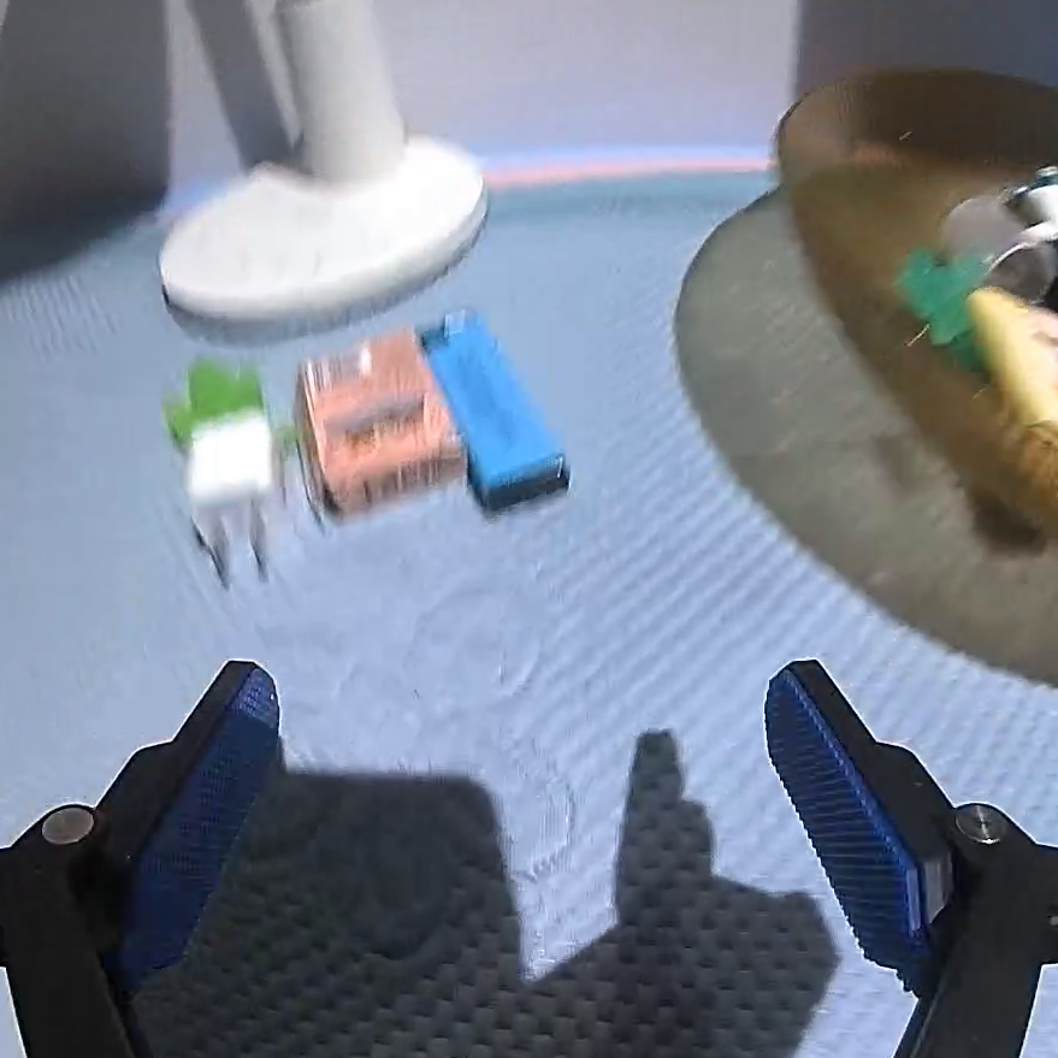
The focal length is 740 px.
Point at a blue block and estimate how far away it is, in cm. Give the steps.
Pixel: (495, 417)
Edge pixels: (454, 421), (531, 394)
Apparent size = √((531 − 454)² + (421 − 394)²) = 82 px
Actual size ≈ 2.5 cm
Depth = focal length × actual size / apparent size = 740 × 2.5 / 82 = 22.6 cm
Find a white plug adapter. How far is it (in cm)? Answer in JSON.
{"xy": [231, 477], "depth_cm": 20.4}
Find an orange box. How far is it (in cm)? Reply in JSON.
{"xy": [377, 424], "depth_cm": 21.9}
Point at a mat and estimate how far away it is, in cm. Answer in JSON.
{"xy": [627, 609], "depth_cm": 19.0}
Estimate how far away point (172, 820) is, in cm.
7.1
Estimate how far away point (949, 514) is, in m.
0.19
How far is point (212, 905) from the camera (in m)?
0.14
